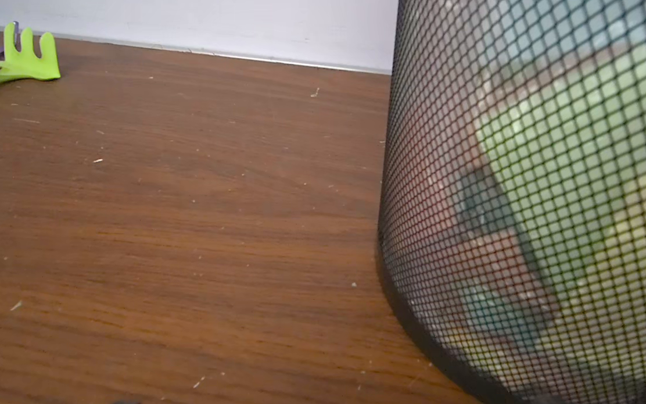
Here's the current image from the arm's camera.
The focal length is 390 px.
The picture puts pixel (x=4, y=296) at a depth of 217mm.
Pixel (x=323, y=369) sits 199mm from the camera.
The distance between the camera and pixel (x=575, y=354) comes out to 149mm.
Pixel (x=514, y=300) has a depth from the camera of 150mm.
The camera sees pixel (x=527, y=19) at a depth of 102mm.
